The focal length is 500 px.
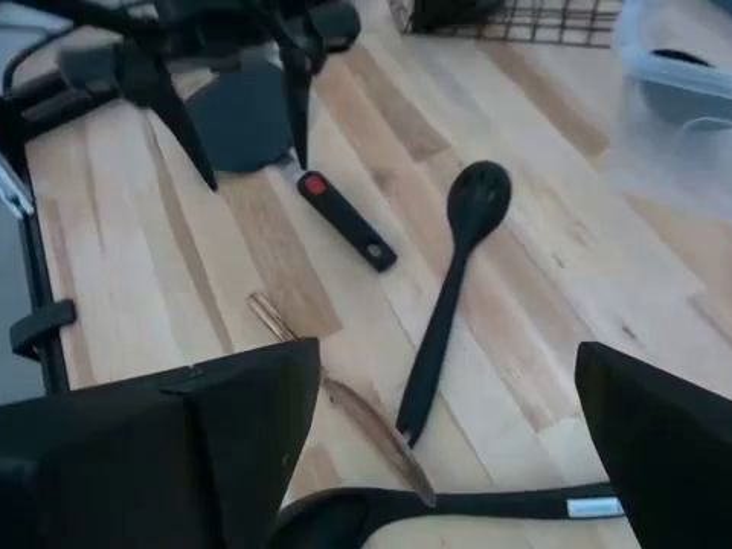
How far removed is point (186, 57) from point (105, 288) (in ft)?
0.857

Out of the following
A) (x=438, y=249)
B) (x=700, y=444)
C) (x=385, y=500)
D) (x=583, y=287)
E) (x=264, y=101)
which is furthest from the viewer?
(x=264, y=101)

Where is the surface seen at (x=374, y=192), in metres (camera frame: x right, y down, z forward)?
(0.009, -0.078, 0.473)

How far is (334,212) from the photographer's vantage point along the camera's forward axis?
45.7cm

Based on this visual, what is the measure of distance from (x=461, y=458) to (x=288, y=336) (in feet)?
0.559

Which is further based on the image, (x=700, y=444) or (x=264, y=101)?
(x=264, y=101)

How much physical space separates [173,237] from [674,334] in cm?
45.3

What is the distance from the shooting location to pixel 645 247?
1.279 feet

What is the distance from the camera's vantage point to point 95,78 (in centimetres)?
29.9

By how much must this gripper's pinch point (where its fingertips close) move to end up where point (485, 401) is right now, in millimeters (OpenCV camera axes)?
(71, 76, 255)

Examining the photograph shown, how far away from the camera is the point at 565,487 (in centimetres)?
30.9

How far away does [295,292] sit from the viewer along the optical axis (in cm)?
44.2

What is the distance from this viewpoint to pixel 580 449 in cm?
33.4

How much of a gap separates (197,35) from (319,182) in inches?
6.76

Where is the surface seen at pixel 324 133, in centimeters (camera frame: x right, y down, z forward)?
(-4.3, -14.7, 52.1)

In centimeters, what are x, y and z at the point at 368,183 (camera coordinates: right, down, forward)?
(0.3, -8.7, 47.9)

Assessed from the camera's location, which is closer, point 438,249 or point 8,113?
point 438,249

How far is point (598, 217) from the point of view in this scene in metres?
0.411

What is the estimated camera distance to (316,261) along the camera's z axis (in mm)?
452

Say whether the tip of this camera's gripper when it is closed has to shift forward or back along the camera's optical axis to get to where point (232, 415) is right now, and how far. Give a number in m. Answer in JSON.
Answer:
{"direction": "back", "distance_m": 0.038}

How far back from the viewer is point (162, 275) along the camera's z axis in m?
0.482

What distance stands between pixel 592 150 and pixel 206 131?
399 millimetres

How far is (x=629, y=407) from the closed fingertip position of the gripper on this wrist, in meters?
0.038

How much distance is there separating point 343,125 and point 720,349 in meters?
0.394

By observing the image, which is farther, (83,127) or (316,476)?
(83,127)

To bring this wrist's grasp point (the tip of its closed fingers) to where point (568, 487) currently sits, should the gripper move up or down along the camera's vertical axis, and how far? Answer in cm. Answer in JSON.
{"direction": "down", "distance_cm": 11.8}

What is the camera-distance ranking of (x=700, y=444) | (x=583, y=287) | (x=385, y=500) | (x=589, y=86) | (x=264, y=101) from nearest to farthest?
(x=700, y=444) → (x=385, y=500) → (x=583, y=287) → (x=589, y=86) → (x=264, y=101)
